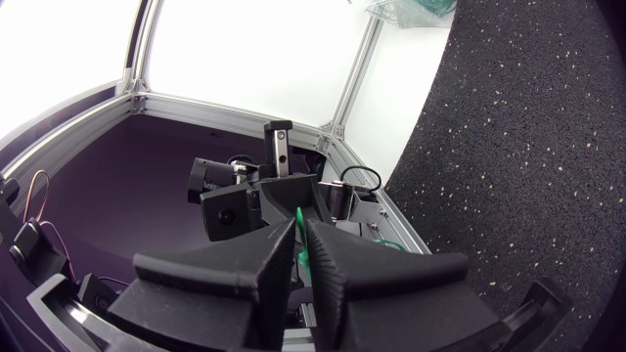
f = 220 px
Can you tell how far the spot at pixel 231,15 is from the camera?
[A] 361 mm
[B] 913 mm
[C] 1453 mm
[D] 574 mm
[D]
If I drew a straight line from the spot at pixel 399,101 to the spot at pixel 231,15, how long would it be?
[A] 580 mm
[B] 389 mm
[A]
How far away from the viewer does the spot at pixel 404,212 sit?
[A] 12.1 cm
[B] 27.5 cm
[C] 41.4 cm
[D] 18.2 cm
[C]
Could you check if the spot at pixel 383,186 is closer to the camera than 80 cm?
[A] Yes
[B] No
[A]
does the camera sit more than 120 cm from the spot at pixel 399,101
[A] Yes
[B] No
[B]
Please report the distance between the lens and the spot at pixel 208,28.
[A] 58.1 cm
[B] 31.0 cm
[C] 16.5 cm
[A]
